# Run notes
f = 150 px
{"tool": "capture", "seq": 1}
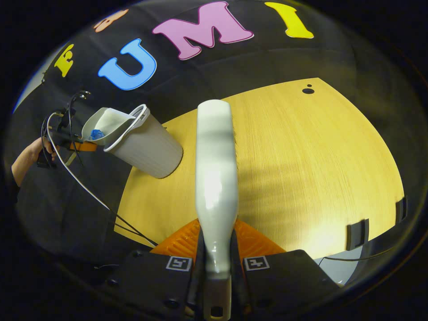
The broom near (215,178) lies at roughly 10.4cm from the camera.
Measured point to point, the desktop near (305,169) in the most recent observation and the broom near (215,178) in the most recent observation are 28.9cm apart.
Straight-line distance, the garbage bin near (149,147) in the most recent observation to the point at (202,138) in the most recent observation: 36.5cm.
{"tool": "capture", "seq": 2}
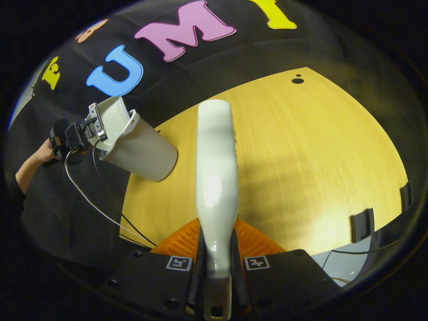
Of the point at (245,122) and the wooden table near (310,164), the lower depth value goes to the wooden table near (310,164).
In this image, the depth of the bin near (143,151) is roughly 41.8cm.
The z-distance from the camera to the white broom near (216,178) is 10.3cm.
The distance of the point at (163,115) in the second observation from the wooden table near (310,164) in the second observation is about 76.1cm.
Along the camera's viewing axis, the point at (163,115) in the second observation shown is 74.7cm out.
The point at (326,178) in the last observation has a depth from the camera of 23.3cm.
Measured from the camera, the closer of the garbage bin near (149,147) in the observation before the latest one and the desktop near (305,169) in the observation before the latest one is the desktop.
